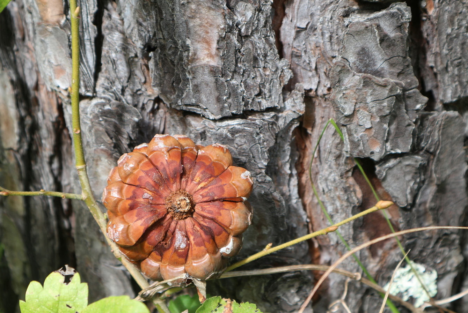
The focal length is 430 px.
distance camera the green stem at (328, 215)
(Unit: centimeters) 20.0 cm
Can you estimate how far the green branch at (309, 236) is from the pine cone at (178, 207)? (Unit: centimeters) 4.8 cm
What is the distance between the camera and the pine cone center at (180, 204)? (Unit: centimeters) 14.5 cm
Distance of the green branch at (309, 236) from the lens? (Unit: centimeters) 15.4 cm
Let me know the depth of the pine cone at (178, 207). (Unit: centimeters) 14.5 cm
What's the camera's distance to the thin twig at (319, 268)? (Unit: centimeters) 18.4 cm
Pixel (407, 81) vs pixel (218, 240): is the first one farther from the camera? yep
